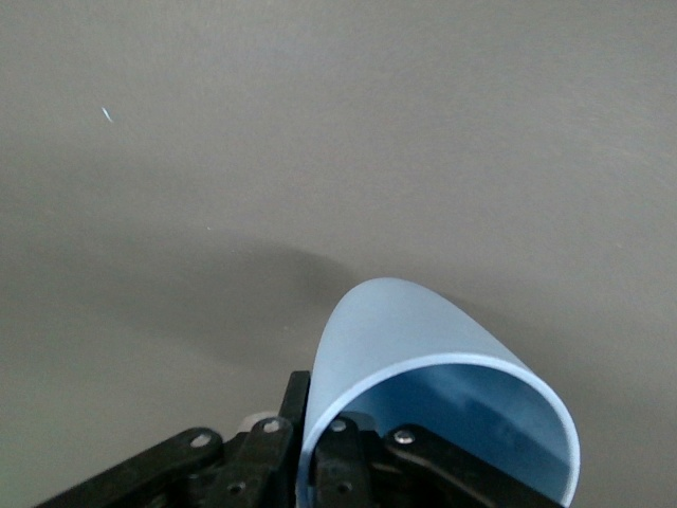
What's the z-distance of the surface at [359, 29] from the camera? In meters, please. Return JSON. Answer: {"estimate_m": 0.235}
how about the pale-blue cup at pixel [423, 349], is it farther than 0.047 meters from the camera
Return JSON. Answer: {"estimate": true}
How far does the surface at [637, 150] lie from the point of view of this shot? In meters, please. Return JSON. Answer: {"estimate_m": 0.248}
Find the depth of the surface at [300, 475]. In meters, please. Return JSON. Answer: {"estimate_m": 0.112}
For this image, determine the depth of the surface at [361, 334]. In meters, please. Return JSON. Answer: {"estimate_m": 0.147}
Depth comparison between the surface at [525, 409] and the surface at [609, 396]: which is farther? Return JSON. Answer: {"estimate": "surface at [609, 396]"}
Range to the surface at [193, 292]? In meters, please. Return JSON. Answer: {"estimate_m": 0.281}
Let me check the distance from the surface at [193, 292] to the pale-blue cup at pixel [423, 349]. In meters, please. Return JSON. Answer: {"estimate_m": 0.206}
